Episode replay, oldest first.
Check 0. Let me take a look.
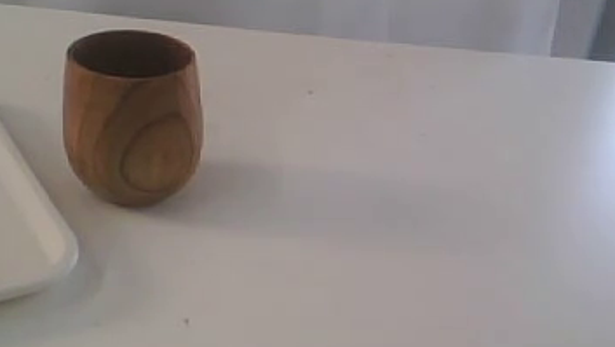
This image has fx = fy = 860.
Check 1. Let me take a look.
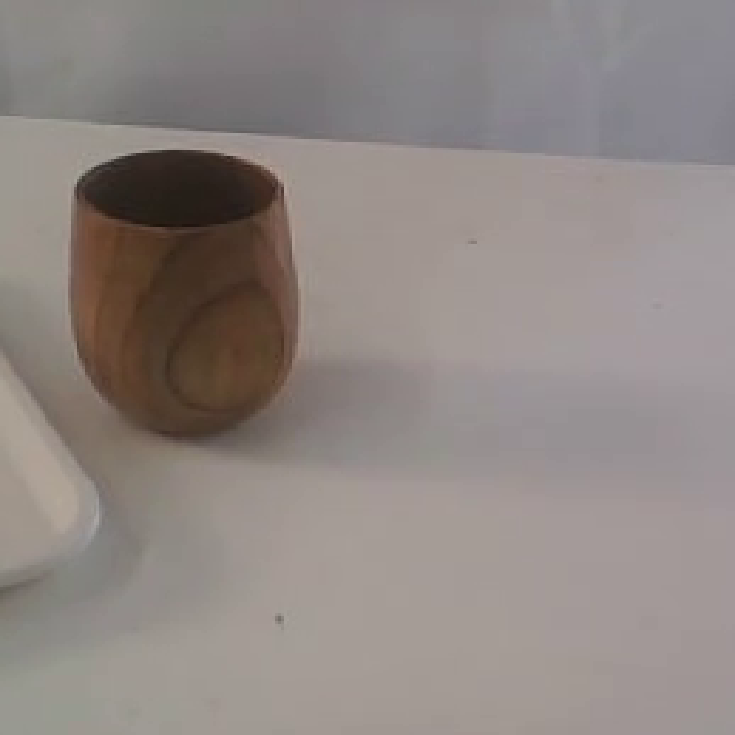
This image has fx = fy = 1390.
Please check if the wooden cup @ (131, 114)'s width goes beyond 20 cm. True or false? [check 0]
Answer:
False
